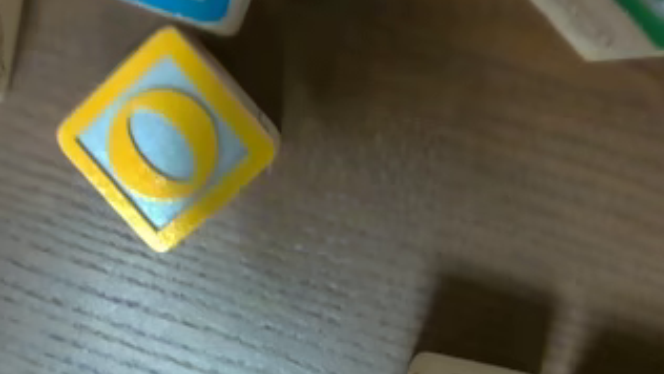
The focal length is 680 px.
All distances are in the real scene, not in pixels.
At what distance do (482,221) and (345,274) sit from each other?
32 mm

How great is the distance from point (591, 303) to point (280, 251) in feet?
0.231

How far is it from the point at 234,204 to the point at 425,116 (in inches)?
1.80

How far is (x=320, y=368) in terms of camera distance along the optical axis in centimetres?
15.8

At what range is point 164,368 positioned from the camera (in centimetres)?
15.7

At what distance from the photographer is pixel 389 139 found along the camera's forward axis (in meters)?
0.151

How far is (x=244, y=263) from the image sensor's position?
15.4 cm

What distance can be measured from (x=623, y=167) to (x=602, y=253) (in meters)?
0.019

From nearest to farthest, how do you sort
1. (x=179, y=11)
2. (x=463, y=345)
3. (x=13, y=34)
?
(x=179, y=11) < (x=13, y=34) < (x=463, y=345)

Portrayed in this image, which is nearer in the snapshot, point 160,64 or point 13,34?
point 160,64

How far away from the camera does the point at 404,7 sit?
0.484 feet

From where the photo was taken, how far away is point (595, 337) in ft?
0.528

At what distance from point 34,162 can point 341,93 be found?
0.070 meters

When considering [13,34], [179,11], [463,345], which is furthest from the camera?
[463,345]

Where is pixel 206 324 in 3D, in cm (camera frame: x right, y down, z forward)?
(-2.9, 3.2, 15.5)

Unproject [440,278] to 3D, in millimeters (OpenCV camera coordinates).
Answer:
(24, 21, 157)

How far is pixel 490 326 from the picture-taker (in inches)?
6.26

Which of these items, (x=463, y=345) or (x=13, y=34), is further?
(x=463, y=345)

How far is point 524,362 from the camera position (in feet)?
0.528

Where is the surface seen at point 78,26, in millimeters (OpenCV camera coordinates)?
(-55, -35, 144)

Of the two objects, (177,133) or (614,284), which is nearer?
(177,133)

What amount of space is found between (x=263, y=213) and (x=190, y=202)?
0.034 metres

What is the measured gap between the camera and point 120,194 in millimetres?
119
